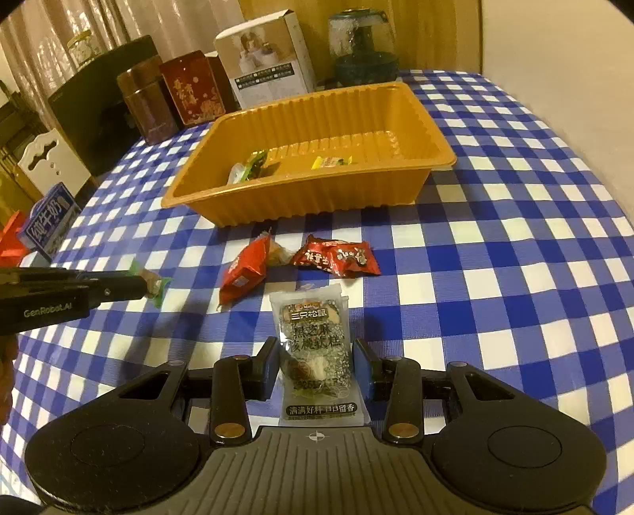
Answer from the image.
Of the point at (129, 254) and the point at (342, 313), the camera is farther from the point at (129, 254).
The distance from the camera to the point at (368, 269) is 231 millimetres.
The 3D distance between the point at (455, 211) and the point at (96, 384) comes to 392 millimetres.
